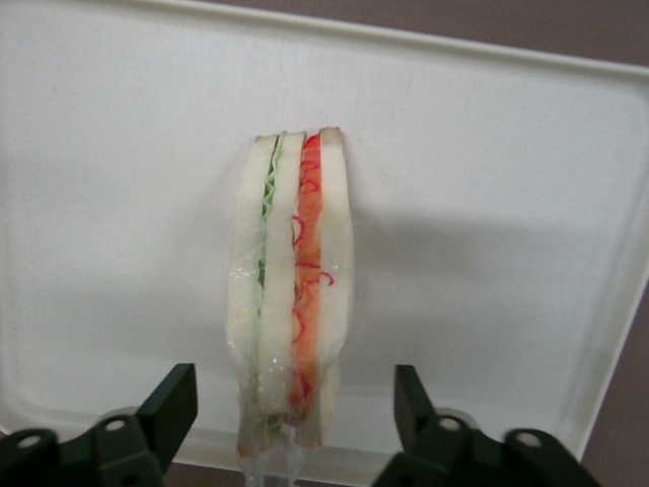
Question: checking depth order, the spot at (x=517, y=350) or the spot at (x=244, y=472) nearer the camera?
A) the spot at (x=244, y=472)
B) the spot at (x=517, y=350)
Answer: A

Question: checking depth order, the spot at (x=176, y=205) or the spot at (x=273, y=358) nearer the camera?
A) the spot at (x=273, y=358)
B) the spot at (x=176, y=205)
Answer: A

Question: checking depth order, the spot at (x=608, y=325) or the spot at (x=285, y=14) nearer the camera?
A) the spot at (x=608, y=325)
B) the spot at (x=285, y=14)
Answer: B

